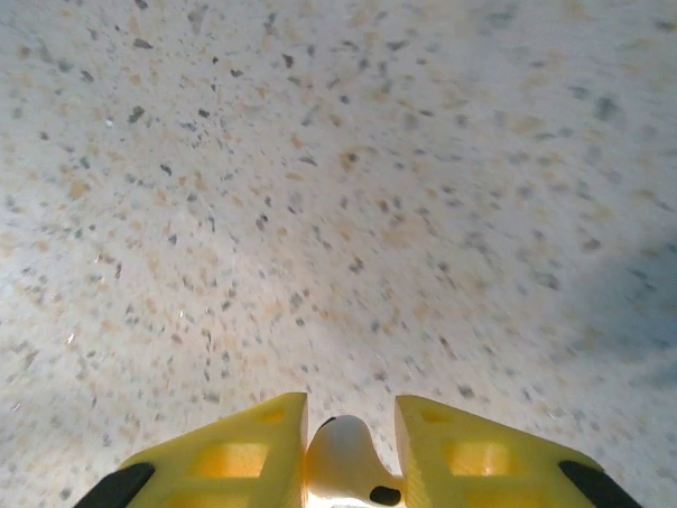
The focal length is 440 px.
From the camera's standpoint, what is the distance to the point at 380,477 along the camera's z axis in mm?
84

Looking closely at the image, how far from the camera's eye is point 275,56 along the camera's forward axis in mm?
88

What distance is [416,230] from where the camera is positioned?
99mm

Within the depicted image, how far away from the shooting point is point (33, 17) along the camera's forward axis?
0.295 ft

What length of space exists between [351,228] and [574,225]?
0.049 metres

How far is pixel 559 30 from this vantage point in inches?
3.17

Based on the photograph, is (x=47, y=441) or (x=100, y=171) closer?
(x=100, y=171)

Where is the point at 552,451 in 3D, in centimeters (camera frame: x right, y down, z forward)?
(3.2, 3.0, 6.5)

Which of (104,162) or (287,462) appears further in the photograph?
(104,162)

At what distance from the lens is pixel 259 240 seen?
104 millimetres

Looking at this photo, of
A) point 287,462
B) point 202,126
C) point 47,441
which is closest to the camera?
point 287,462

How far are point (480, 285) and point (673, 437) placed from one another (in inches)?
2.77

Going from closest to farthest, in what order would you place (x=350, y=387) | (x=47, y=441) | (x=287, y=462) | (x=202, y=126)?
1. (x=287, y=462)
2. (x=202, y=126)
3. (x=350, y=387)
4. (x=47, y=441)

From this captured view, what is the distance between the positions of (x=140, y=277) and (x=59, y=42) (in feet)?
0.179

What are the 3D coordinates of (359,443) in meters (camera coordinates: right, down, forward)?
(0.004, 0.037, 0.086)

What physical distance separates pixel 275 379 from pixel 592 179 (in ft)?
0.299

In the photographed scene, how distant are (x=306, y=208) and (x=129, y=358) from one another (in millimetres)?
68

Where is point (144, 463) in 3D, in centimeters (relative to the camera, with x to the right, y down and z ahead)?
(-2.8, 3.1, 6.4)

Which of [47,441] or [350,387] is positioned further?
[47,441]

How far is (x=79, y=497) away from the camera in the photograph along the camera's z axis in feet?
0.485

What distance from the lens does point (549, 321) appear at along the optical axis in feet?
0.342

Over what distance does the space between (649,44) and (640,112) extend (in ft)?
0.040

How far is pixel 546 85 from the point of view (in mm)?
84
